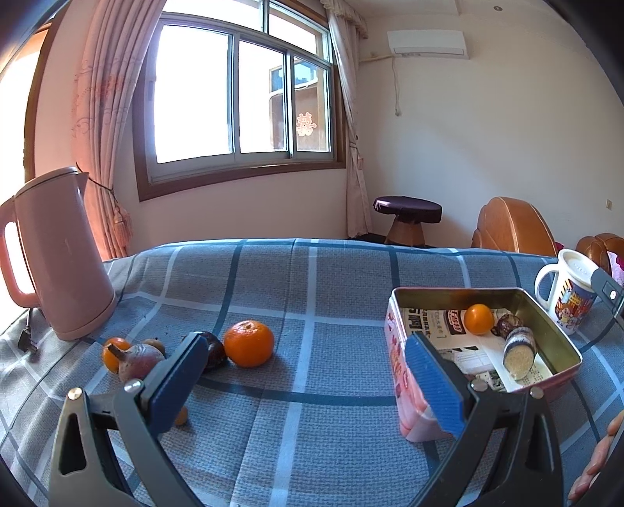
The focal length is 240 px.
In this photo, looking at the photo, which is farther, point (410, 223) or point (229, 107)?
point (410, 223)

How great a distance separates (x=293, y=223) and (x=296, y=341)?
1578 millimetres

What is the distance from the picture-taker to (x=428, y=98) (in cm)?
165.1

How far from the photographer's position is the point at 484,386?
61 millimetres

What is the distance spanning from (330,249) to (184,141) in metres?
1.170

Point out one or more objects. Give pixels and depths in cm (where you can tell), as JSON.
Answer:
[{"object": "mandarin", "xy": [249, 343], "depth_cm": 19.8}, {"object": "checked tabletop", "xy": [312, 296], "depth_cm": 28.7}, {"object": "pink tin", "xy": [402, 363]}]

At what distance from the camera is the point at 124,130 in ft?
2.202

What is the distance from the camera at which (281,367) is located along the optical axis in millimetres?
207

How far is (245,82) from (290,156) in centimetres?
67.7

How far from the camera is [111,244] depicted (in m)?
0.709

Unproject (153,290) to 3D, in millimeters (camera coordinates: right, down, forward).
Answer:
(-224, 35, 301)

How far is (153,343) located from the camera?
198mm

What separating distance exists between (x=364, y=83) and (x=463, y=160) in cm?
128.7

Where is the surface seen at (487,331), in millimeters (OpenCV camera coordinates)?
(209, 74, 207)

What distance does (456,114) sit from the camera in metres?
1.565

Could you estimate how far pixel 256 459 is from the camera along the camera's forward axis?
0.404 ft

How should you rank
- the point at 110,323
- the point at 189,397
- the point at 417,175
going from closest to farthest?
the point at 189,397 < the point at 110,323 < the point at 417,175

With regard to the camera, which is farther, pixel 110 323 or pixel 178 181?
pixel 178 181
